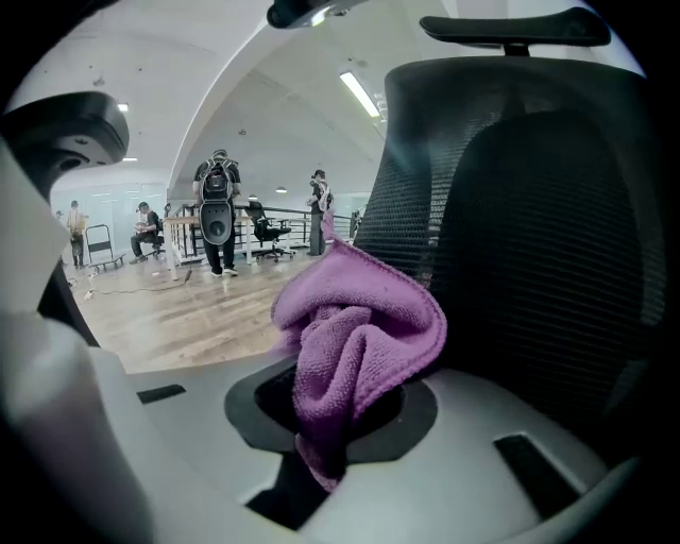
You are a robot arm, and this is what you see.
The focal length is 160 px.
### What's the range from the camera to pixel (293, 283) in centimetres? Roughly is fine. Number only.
11

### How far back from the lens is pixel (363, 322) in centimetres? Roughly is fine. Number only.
8

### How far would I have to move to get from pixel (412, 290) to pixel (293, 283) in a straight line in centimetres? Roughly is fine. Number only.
8

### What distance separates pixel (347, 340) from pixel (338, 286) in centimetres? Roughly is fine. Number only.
3

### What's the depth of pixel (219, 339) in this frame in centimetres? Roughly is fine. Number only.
81

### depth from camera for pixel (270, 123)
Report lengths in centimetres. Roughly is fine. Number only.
280

